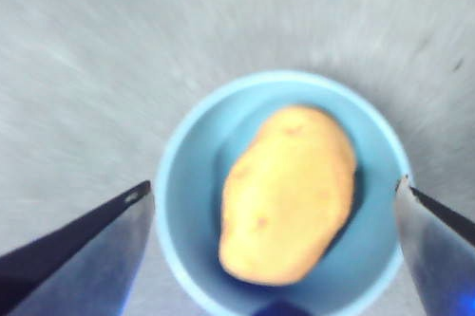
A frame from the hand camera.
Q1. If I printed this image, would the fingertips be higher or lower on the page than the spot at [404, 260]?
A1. The fingertips are higher in the image.

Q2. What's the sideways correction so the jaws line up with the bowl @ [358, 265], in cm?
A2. Relative to the jaws, the side-to-side position of the bowl @ [358, 265] is 4.2 centimetres to the right.

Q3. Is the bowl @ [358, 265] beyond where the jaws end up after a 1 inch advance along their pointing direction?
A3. Yes

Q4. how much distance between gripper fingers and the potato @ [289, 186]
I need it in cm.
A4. The gap between the jaw tips and the potato @ [289, 186] is about 7.0 centimetres.

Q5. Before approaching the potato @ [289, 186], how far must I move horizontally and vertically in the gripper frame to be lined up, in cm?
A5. In the gripper frame, pointing the fingers straight at the potato @ [289, 186] calls for a shift of 0.7 centimetres to the right and 3.5 centimetres down.

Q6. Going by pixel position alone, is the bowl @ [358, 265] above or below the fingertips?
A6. The bowl @ [358, 265] appears below the fingertips in the frame.

